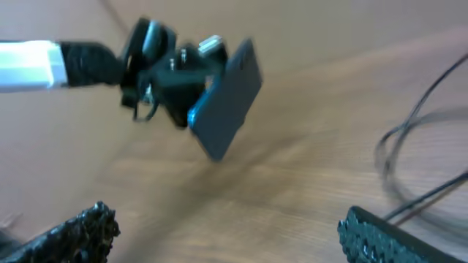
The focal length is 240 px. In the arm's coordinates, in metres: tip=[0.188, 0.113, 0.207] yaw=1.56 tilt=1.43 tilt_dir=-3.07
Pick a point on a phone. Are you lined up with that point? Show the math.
Phone: at (218, 112)
Spot straight below the gripper: below the image
Error right in the image ≈ -0.034 m
Error up in the image ≈ 0.159 m
Image right, in the arm's axes = (cos(yaw), sin(yaw)) = (cos(1.56), sin(1.56)) = (0.011, 1.000)
Image up, in the arm's axes = (-sin(yaw), cos(yaw)) = (-1.000, 0.011)
Move = error right · image right + error up · image up = -0.034 · (0.011, 1.000) + 0.159 · (-1.000, 0.011) = (-0.159, -0.032) m
New position = tip + move = (0.188, 0.113) + (-0.159, -0.032) = (0.029, 0.081) m
Length of the move = √((-0.159)² + (-0.032)²) = 0.162 m
Lined up (within 0.02 m)? 0.162 ≥ 0.02, so no
